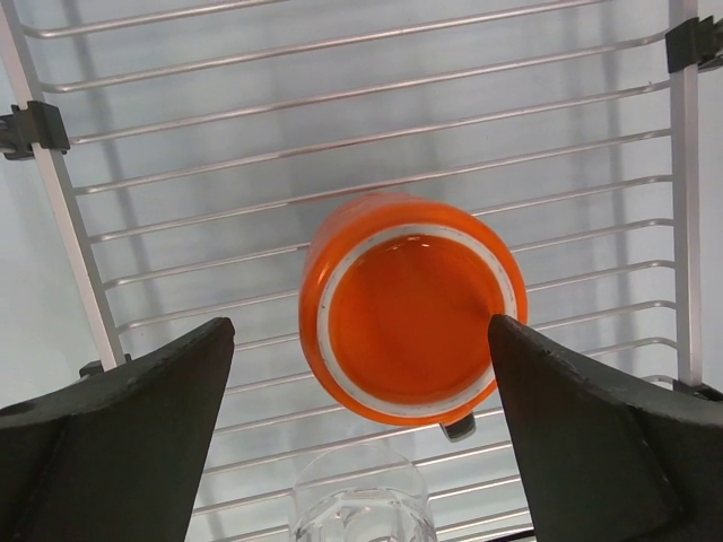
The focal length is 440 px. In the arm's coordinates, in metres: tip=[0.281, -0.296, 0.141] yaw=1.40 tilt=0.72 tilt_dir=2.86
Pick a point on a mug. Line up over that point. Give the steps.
Mug: pixel (406, 306)
Where the gripper would land: (358, 321)
Gap right in the image ~ 0.016 m
Gap up in the image ~ 0.005 m
Image right, in the arm's axes = (cos(yaw), sin(yaw)) = (cos(1.40), sin(1.40)) = (0.170, 0.985)
Image up, in the arm's axes = (-sin(yaw), cos(yaw)) = (-0.985, 0.170)
Move = gap right * image right + gap up * image up = 0.016 * (0.170, 0.985) + 0.005 * (-0.985, 0.170) = (-0.002, 0.017) m
Target = tip + move = (0.281, -0.296) + (-0.002, 0.017) = (0.279, -0.279) m
Length of the move = sqrt((-0.002)**2 + 0.017**2) = 0.017 m
Lined up before moving (within 0.02 m)? 0.017 < 0.02, so yes
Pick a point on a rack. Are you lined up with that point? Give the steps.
Rack: pixel (70, 243)
Where the gripper would land: (358, 321)
Gap right in the image ~ -0.125 m
Gap up in the image ~ 0.025 m
Image right, in the arm's axes = (cos(yaw), sin(yaw)) = (cos(1.40), sin(1.40)) = (0.170, 0.985)
Image up, in the arm's axes = (-sin(yaw), cos(yaw)) = (-0.985, 0.170)
Move = gap right * image right + gap up * image up = -0.125 * (0.170, 0.985) + 0.025 * (-0.985, 0.170) = (-0.046, -0.119) m
Target = tip + move = (0.281, -0.296) + (-0.046, -0.119) = (0.235, -0.415) m
Length of the move = sqrt((-0.046)**2 + (-0.119)**2) = 0.128 m
Lined up (within 0.02 m)? 0.128 >= 0.02, so no
